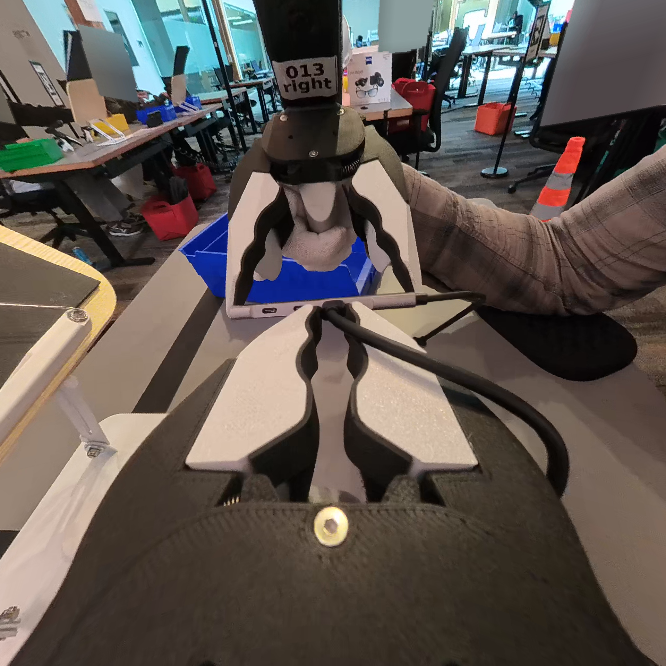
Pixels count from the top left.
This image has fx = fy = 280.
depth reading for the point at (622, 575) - 211 mm
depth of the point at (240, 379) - 85 mm
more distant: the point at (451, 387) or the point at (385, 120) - The point at (385, 120)
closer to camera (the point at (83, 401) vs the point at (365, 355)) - The point at (365, 355)
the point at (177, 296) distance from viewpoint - 534 mm
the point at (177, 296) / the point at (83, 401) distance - 315 mm
